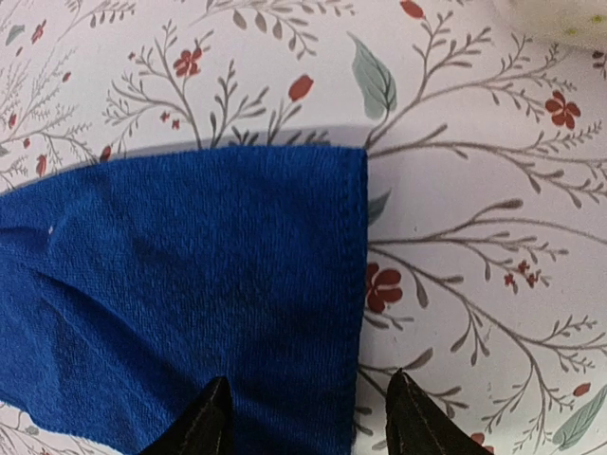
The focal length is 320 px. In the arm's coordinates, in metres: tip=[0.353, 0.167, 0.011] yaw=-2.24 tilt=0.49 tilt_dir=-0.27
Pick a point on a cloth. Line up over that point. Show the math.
Cloth: pixel (165, 274)
Going straight down, the gripper lands at: (311, 385)
Offset right in the picture: about -0.051 m
Offset up in the picture: about 0.037 m
Picture right, in the arm's axes = (cos(yaw), sin(yaw)) = (cos(-2.24), sin(-2.24)) = (-0.620, -0.784)
Picture up, in the arm's axes = (-sin(yaw), cos(yaw)) = (0.784, -0.620)
Move = offset right * picture right + offset up * picture up = -0.051 * (-0.620, -0.784) + 0.037 * (0.784, -0.620) = (0.061, 0.017) m
New position = tip + move = (0.353, 0.167) + (0.061, 0.017) = (0.414, 0.184) m
Length of the move = sqrt(0.061^2 + 0.017^2) = 0.063 m
Lined up before the move (within 0.02 m)? 0.063 >= 0.02, so no
